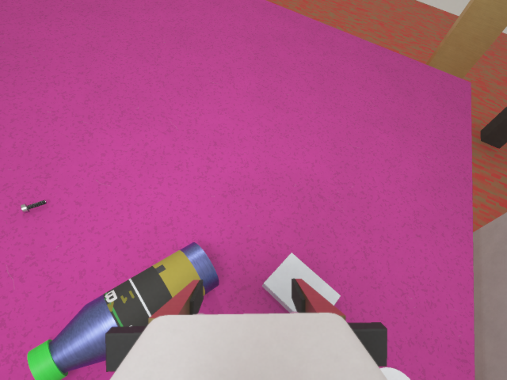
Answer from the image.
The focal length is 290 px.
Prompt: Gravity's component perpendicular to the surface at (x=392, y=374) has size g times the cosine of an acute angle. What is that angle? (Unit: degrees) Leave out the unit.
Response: 0

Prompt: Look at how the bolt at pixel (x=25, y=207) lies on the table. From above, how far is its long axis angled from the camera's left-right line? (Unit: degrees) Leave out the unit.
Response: 33

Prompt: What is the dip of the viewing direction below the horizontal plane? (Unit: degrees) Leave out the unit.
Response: 53

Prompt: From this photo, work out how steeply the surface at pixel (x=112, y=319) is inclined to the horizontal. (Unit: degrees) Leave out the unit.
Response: 12

